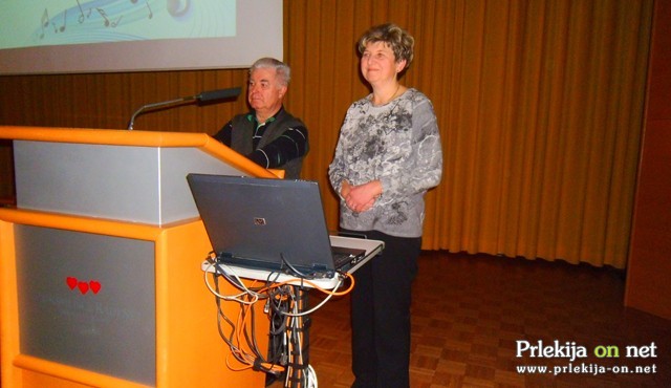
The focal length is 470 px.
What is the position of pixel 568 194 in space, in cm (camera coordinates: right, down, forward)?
(186, 0, 376)

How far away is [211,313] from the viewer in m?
1.29

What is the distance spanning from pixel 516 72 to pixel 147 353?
139 inches

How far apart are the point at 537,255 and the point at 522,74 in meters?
1.47

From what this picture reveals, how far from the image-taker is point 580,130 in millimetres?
3672

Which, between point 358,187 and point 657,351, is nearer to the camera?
point 358,187

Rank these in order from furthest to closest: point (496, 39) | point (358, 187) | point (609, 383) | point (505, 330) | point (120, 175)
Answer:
point (496, 39)
point (505, 330)
point (609, 383)
point (358, 187)
point (120, 175)

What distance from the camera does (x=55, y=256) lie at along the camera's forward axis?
122cm

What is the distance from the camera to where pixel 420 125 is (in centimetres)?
149

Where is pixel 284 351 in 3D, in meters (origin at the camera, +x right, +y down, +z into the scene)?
(-0.14, 0.43, 1.28)

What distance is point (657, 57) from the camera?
264 centimetres

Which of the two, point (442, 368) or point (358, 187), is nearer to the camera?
point (358, 187)

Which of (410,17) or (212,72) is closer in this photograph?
(410,17)

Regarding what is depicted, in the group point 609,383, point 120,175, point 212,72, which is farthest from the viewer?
point 212,72

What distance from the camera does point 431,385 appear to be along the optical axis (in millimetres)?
1944

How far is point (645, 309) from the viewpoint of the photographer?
2775mm

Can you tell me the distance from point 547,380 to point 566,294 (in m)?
1.31

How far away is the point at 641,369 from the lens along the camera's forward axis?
6.89 feet

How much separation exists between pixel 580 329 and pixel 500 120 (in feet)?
6.18

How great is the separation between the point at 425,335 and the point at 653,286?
1408 millimetres

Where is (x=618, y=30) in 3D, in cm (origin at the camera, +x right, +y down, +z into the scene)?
(207, -120, 346)

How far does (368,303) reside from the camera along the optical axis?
5.43 ft

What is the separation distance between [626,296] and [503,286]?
0.72 meters
